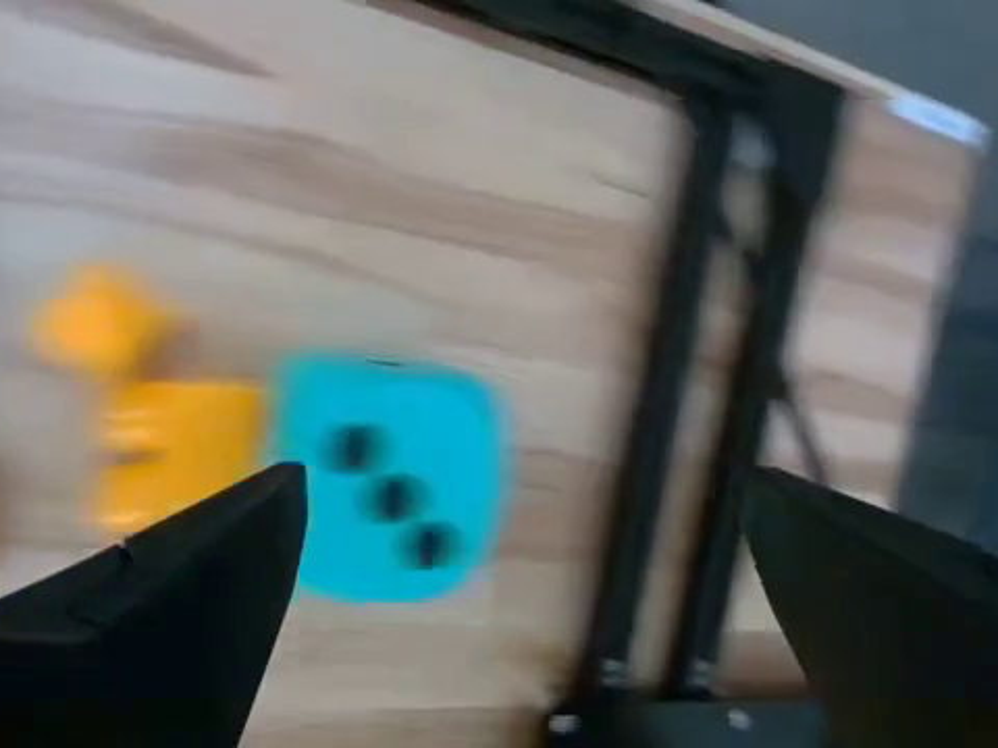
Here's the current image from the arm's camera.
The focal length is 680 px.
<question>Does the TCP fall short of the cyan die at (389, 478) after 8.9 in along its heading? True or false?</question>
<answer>False.</answer>
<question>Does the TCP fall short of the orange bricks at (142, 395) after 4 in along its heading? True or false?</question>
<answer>True.</answer>
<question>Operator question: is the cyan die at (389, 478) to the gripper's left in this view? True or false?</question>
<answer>True.</answer>
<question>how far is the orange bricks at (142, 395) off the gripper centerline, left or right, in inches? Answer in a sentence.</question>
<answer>Lining my fingers up with the orange bricks at (142, 395) takes a sideways move of 5.0 in to the left.</answer>
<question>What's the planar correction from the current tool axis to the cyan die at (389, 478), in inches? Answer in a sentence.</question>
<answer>To line the gripper up with the cyan die at (389, 478) in its own frame, it should move 1.4 in to the left and 2.1 in down.</answer>
